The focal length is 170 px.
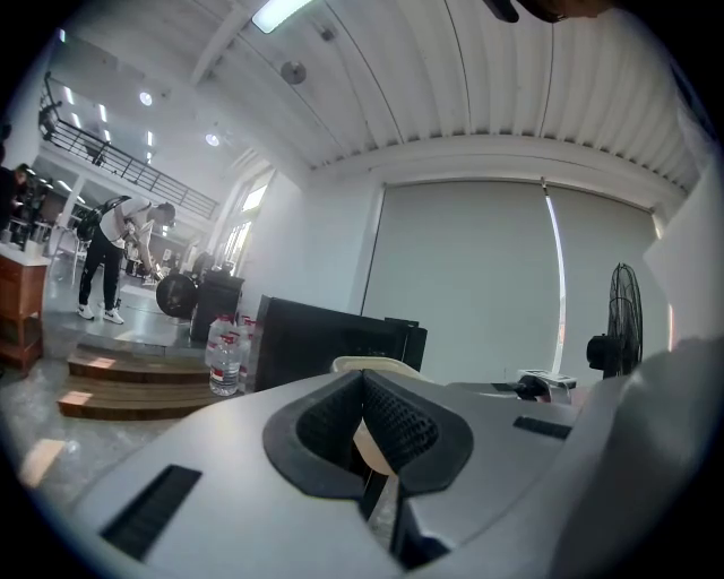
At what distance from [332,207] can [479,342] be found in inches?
98.87

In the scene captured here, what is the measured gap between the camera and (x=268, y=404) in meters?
0.07

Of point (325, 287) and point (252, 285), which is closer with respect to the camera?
point (325, 287)

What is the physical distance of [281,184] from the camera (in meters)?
3.28

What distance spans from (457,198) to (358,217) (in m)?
1.29

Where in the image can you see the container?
(373, 366)

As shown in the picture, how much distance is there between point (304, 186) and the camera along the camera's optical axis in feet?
9.03

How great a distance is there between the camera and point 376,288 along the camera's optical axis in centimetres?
203.8

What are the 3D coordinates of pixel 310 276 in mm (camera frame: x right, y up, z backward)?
(-704, 164, -2199)

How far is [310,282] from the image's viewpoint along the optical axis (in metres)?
2.18

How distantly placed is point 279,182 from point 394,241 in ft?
10.47

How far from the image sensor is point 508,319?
1.36 metres

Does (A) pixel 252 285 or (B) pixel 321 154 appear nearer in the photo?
(B) pixel 321 154

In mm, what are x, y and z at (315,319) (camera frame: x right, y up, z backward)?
(-124, -78, -421)

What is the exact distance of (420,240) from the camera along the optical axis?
1.94 meters

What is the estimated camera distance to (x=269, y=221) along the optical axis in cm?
306.8

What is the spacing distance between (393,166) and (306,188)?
1649 millimetres

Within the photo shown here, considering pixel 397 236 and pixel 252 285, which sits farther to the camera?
pixel 252 285
